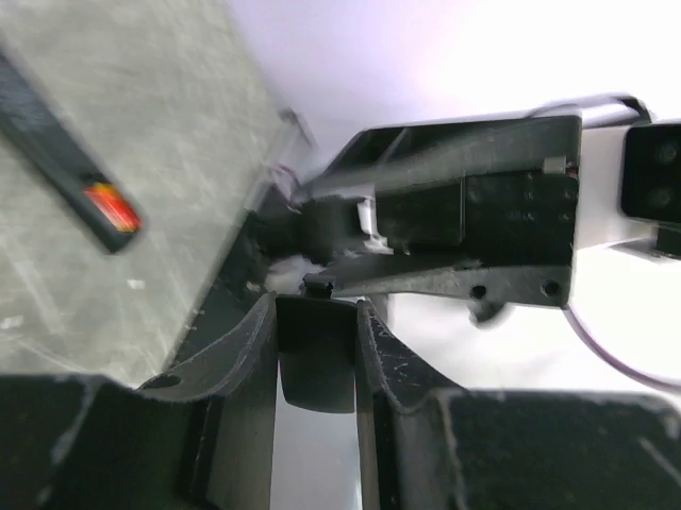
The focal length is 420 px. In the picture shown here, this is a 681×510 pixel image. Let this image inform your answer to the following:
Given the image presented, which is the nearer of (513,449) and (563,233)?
(513,449)

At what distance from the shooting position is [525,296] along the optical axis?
0.619 feet

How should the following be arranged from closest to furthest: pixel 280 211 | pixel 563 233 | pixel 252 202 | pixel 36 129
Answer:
pixel 563 233, pixel 36 129, pixel 252 202, pixel 280 211

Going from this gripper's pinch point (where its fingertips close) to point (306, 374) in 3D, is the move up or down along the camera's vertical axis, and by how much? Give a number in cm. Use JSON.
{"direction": "down", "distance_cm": 2.3}

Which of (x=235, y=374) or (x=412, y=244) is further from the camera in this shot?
(x=412, y=244)

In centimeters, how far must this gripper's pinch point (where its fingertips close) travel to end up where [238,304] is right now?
38.0

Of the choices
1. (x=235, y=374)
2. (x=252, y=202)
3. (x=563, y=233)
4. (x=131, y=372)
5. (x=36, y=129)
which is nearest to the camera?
(x=235, y=374)

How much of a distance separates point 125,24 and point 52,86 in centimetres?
12.6

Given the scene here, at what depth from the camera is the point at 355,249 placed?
0.490m

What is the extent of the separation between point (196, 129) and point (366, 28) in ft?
1.049

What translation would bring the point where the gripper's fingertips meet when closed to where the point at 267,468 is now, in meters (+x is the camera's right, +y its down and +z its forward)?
(-0.013, 0.039, -0.038)

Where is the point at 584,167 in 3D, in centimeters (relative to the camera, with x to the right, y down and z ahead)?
(11.3, -4.2, 19.0)

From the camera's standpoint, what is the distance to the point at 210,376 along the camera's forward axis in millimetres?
79

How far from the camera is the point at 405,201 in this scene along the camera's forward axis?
20.2 centimetres

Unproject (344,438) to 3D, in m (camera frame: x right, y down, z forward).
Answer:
(0.009, 0.323, 0.743)

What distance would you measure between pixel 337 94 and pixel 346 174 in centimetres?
60.0

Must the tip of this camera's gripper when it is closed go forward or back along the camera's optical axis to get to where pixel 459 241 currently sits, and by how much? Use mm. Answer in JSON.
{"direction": "forward", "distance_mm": 47}

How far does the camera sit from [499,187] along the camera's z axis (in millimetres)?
187

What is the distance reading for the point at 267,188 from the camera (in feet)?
2.015

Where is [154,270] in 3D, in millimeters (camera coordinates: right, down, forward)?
(-178, 12, 402)

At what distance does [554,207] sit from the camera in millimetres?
182

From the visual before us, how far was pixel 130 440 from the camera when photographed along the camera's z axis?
0.046m

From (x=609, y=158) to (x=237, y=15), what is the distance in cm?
61.5

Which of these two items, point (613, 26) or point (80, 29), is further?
point (613, 26)

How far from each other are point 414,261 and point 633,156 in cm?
10.8

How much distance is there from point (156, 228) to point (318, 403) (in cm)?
32.3

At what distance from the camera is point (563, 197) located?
18.0 cm
